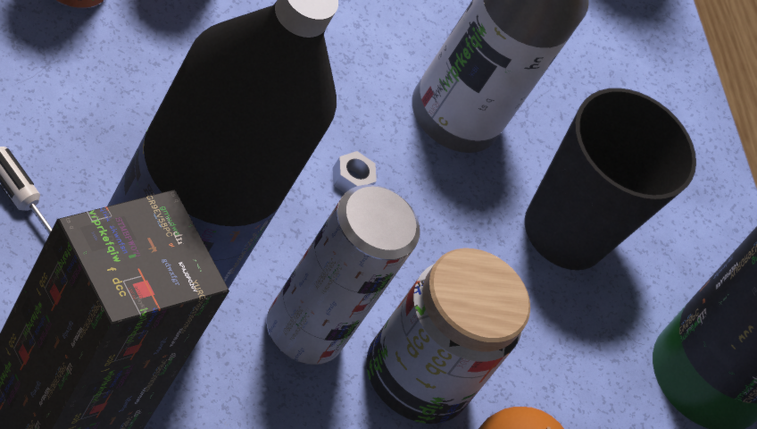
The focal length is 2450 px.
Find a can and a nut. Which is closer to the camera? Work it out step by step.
Can: pixel (343, 273), depth ≈ 146.6 cm
Nut: pixel (355, 165), depth ≈ 164.6 cm
Comparison: 146.6 < 164.6
Answer: can
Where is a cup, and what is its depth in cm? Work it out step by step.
Location: (628, 154)
Edges: (528, 234), (671, 112)
Size in pixels = √((671 − 528)² + (234 − 112)²) = 188 px
True size ≈ 12.9 cm
Distance = focal length × true size / size in pixels = 2450 × 12.9 / 188 = 168.1 cm
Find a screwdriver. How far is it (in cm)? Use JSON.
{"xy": [20, 186], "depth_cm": 151.9}
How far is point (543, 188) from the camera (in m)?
1.650
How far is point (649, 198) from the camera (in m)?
1.587
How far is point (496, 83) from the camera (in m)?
1.635
